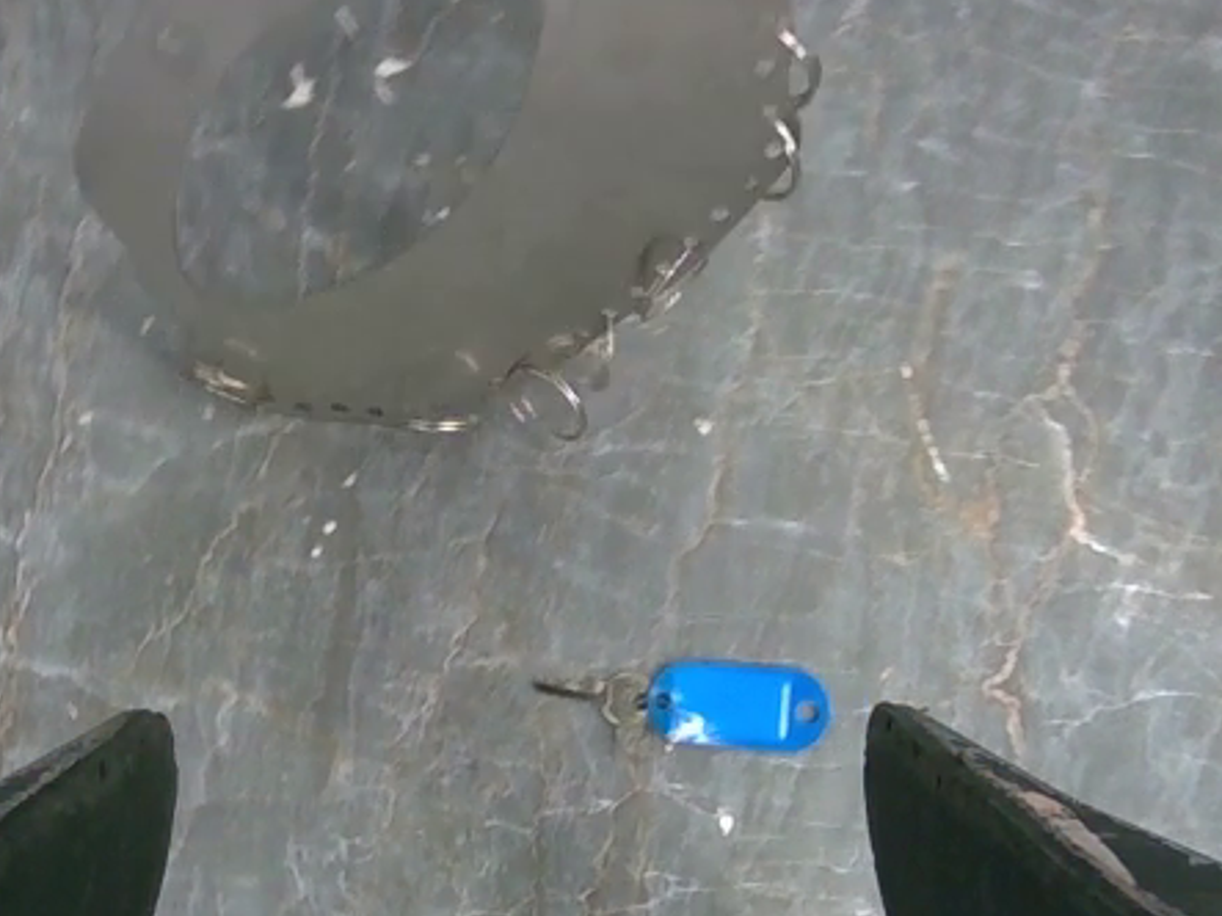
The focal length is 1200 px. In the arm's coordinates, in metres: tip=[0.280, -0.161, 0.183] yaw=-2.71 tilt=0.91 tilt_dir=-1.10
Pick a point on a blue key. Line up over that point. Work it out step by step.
Blue key: at (726, 704)
Going straight down, the gripper lands at: (554, 669)
Error right in the picture ~ 0.045 m
Error up in the picture ~ -0.009 m
Picture right, in the arm's axes = (cos(yaw), sin(yaw)) = (cos(-2.71), sin(-2.71)) = (-0.908, -0.418)
Picture up, in the arm's axes = (-sin(yaw), cos(yaw)) = (0.418, -0.908)
Move = error right * picture right + error up * picture up = 0.045 * (-0.908, -0.418) + (-0.009) * (0.418, -0.908) = (-0.045, -0.011) m
Goal = tip + move = (0.280, -0.161) + (-0.045, -0.011) = (0.235, -0.172) m
Distance to move = sqrt((-0.045)**2 + (-0.011)**2) = 0.046 m
Lined up before moving (within 0.02 m)? 0.046 >= 0.02, so no
